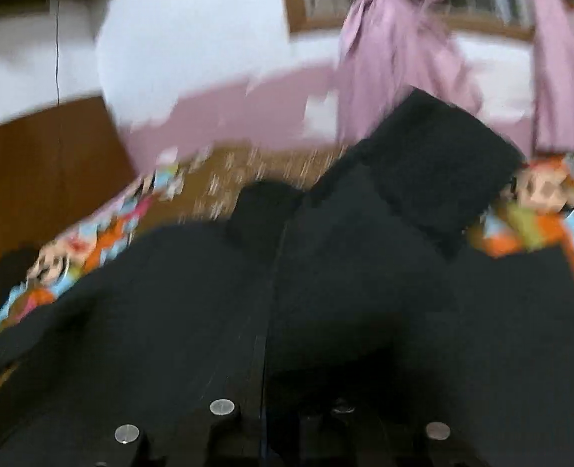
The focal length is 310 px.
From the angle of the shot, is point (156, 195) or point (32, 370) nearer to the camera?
point (32, 370)

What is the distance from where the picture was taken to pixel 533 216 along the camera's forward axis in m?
0.574

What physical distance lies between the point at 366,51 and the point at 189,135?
774mm

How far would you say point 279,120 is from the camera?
1.100 meters

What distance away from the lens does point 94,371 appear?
24.8 cm

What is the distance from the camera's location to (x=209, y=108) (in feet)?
3.733

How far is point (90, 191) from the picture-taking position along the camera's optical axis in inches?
41.69

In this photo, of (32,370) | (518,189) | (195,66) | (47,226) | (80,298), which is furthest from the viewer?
(195,66)

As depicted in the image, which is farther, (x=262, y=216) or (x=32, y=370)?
(x=262, y=216)

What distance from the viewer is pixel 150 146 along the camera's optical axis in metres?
1.282

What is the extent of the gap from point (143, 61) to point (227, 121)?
1.637 feet

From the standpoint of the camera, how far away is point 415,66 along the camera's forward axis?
802 mm

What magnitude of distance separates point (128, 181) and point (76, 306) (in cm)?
111.2

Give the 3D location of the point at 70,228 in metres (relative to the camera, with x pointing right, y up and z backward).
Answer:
(-0.814, 0.044, -0.954)

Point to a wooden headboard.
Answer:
(8, 176)

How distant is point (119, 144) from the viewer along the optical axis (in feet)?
4.018

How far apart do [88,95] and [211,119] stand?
587 millimetres

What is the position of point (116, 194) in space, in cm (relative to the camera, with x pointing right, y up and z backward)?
(-75.0, 19.0, -120.3)
